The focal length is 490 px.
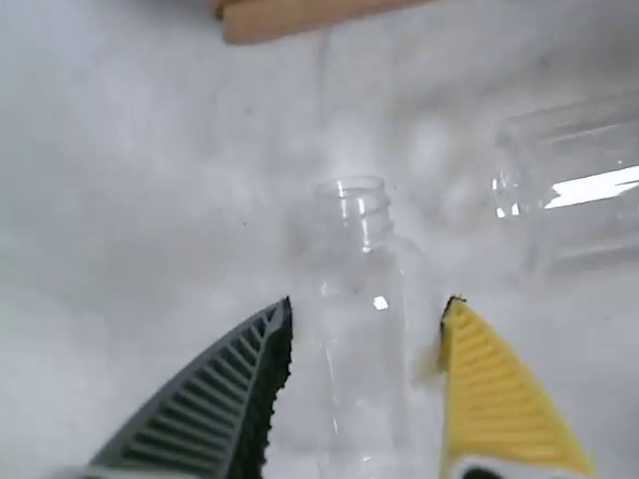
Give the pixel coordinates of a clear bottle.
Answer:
(356, 295)

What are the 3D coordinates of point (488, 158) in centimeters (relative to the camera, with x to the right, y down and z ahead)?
(4.9, -2.4, 14.1)

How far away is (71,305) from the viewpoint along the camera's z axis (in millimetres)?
159

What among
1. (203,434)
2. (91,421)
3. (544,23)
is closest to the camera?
(203,434)

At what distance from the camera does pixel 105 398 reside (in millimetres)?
171

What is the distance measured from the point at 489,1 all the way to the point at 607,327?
11.0cm

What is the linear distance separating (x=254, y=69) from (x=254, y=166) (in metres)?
0.027

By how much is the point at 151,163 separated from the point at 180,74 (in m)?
0.027

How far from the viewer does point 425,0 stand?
0.416 feet

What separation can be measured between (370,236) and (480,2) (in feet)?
0.231

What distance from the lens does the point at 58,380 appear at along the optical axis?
0.169 meters

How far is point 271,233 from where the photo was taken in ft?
0.493

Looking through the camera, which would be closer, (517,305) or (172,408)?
(172,408)

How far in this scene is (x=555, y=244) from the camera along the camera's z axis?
0.492ft

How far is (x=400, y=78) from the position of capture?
135 mm

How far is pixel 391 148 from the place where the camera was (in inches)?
5.55

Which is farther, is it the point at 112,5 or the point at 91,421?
the point at 91,421

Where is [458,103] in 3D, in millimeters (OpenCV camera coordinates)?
(39, -38, 137)
